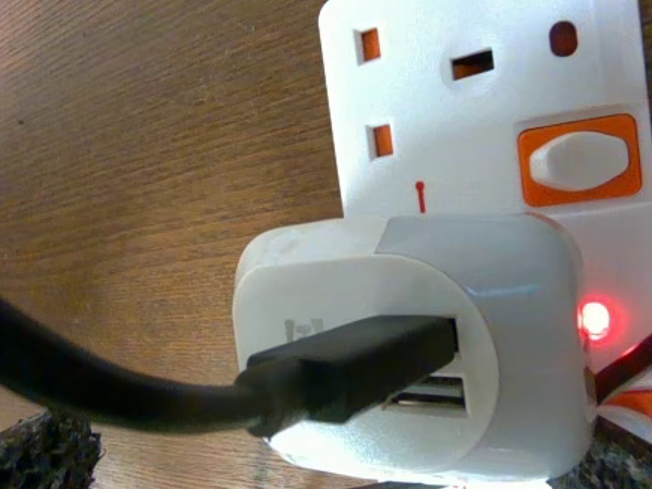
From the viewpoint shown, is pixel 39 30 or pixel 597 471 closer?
pixel 597 471

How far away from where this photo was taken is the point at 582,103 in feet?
0.307

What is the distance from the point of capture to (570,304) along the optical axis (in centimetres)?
7.0

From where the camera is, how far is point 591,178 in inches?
3.67

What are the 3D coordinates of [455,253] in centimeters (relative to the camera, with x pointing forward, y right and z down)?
(7.5, 2.0, 0.1)

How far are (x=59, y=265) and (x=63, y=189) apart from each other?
36 millimetres

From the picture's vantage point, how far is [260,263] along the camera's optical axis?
9.3cm

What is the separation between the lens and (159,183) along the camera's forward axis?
189mm

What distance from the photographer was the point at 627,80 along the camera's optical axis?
0.092m

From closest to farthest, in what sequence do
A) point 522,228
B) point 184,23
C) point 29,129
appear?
1. point 522,228
2. point 184,23
3. point 29,129

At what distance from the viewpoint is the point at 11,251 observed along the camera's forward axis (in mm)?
247

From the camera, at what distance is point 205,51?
0.562ft

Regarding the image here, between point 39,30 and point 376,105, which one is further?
point 39,30

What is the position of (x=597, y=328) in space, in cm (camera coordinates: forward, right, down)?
(9.4, 5.3, 1.6)

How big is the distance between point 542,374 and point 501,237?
0.069 ft

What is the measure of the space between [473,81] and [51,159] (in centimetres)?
19.8

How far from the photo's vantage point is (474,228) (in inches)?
3.02

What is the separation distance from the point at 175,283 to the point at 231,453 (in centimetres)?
6.8

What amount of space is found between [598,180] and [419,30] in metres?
0.049

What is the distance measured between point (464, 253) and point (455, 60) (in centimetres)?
5.0

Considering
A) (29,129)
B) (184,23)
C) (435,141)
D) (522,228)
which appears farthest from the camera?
(29,129)

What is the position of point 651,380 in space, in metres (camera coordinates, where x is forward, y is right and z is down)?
(0.093, 0.063, 0.026)
